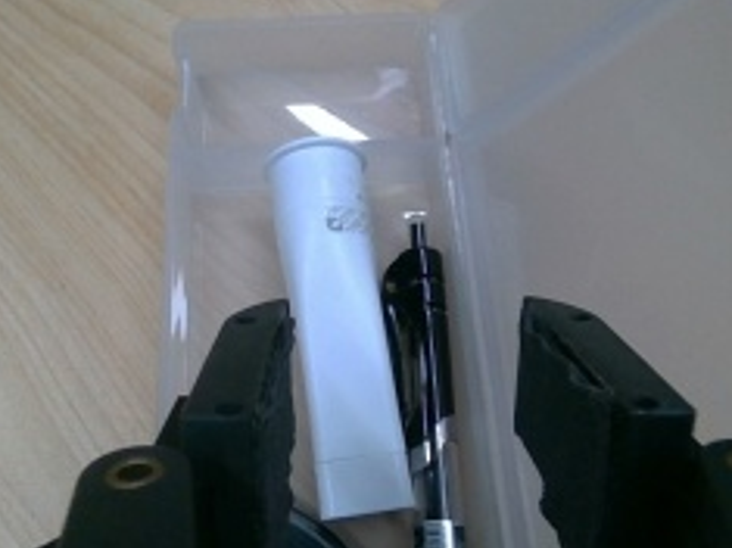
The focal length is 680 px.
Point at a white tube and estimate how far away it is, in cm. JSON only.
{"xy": [316, 166], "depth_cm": 16.1}
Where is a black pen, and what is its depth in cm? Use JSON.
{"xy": [412, 275], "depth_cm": 17.3}
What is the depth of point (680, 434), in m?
0.07
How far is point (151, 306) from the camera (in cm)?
17.7
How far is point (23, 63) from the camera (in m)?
0.20
